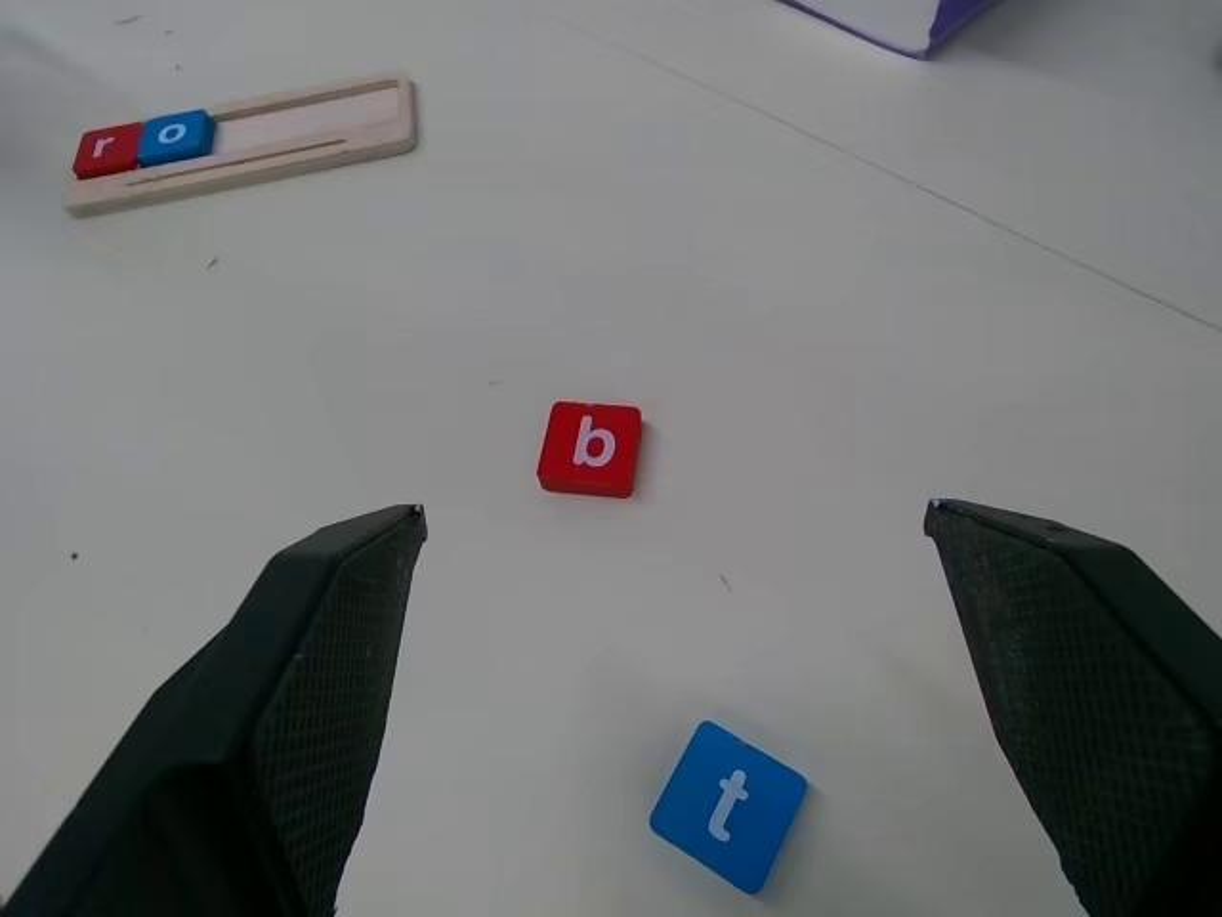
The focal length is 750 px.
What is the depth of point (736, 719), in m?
0.208
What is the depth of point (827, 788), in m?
0.194
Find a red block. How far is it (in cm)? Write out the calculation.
Position in the image: (592, 444)
Edge pixels: (544, 444), (636, 453)
Span in the image = √((636 - 544)² + (453 - 444)²) = 92 px
True span ≈ 3.1 cm
Depth = focal length × true span / span in the image = 750 × 3.1 / 92 = 25.3 cm
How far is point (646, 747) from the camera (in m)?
0.207
